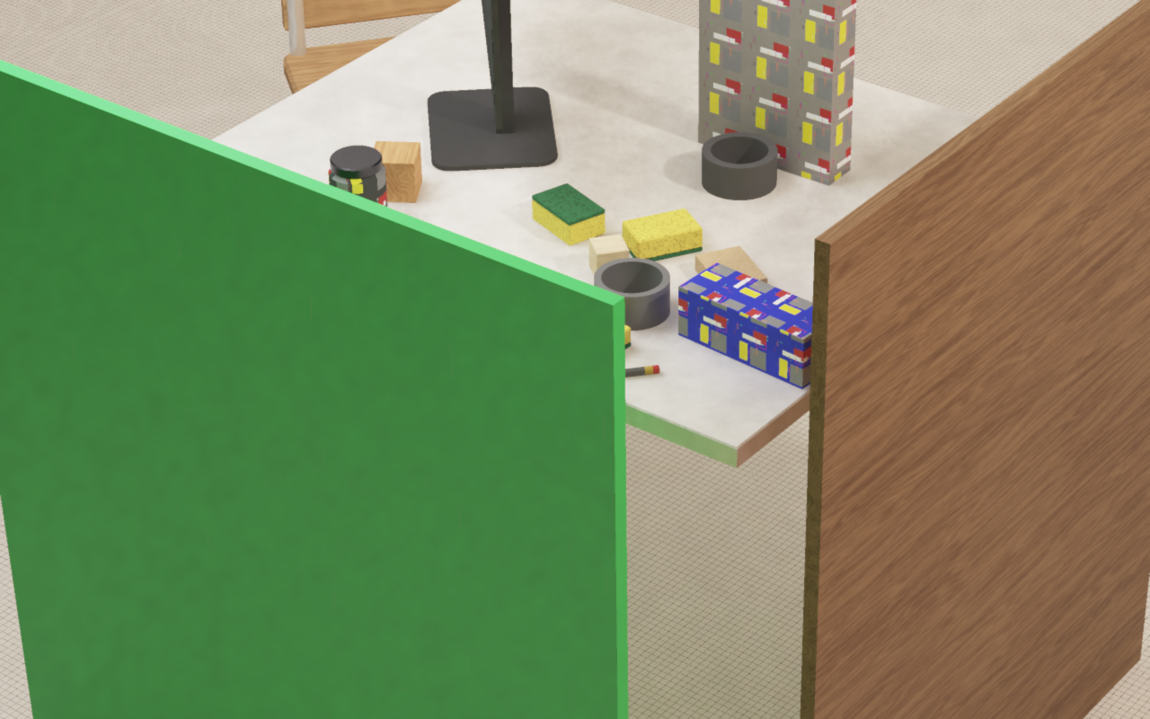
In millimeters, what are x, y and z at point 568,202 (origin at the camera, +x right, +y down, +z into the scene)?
(-9, -202, 3839)

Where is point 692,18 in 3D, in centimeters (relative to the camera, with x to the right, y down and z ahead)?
(24.3, -70.7, 618.5)

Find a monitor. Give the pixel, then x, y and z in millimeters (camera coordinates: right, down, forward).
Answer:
(472, 112), at (-142, -340, 4109)

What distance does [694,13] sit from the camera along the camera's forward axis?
6203 mm

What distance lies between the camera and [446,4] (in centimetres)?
507.7

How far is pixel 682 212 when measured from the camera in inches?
150.23

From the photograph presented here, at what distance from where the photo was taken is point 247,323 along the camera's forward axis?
137.04 inches

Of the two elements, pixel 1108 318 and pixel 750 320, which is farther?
pixel 1108 318

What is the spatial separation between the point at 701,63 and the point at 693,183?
6.50 inches

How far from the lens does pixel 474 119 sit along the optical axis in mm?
4091

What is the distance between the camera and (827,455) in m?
3.337

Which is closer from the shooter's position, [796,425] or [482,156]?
[482,156]

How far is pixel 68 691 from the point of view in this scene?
13.428 ft

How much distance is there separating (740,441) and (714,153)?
2.084 feet

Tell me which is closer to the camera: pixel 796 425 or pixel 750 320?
pixel 750 320

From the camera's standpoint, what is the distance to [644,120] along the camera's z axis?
4.102 m

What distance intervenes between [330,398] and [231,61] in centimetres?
271.7

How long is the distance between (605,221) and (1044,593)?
780mm
